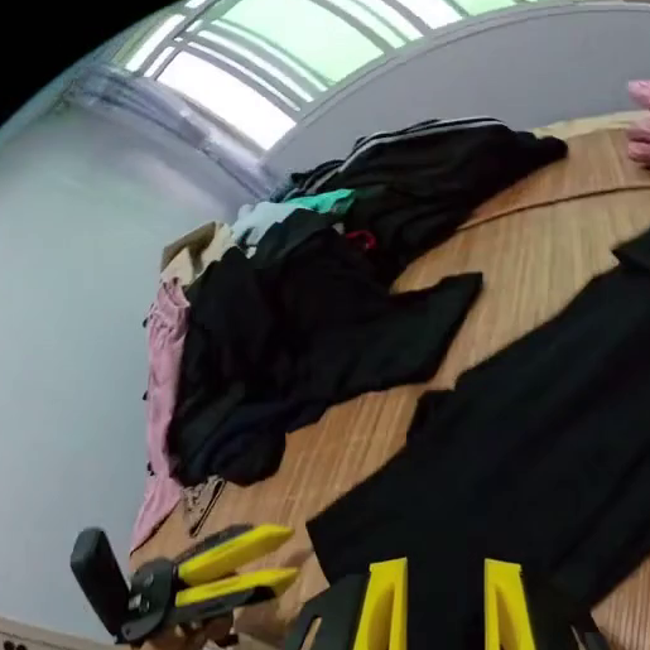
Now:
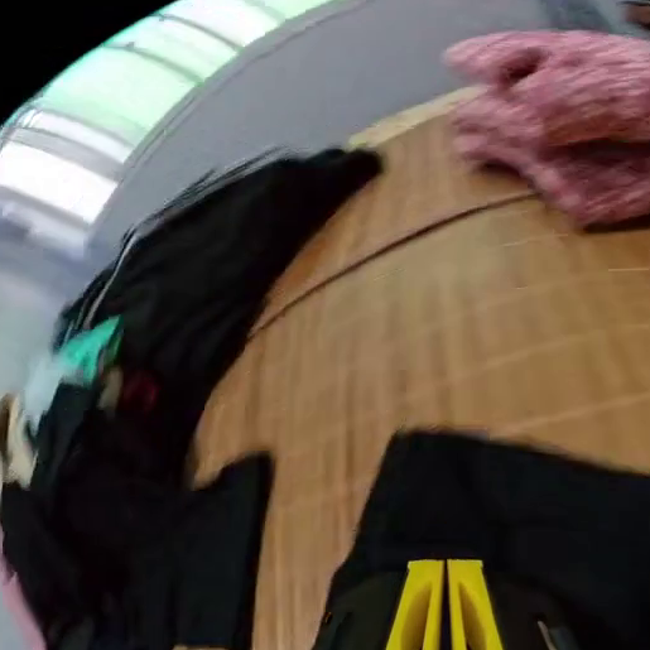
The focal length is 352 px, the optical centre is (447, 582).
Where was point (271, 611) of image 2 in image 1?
[459, 357]
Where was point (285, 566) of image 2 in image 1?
[481, 332]
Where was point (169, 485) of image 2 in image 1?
[381, 287]
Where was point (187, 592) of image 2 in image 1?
[370, 357]
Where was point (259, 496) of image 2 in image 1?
[467, 297]
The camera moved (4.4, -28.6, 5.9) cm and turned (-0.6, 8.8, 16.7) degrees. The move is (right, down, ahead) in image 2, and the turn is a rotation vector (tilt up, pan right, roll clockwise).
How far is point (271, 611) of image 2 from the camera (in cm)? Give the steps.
Match in image 1: (459, 357)
Lens distortion: too large to triangulate
Depth ≈ 30.5 cm
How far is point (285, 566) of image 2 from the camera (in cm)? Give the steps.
Match in image 1: (481, 332)
Lens distortion: too large to triangulate
Depth ≈ 30.2 cm
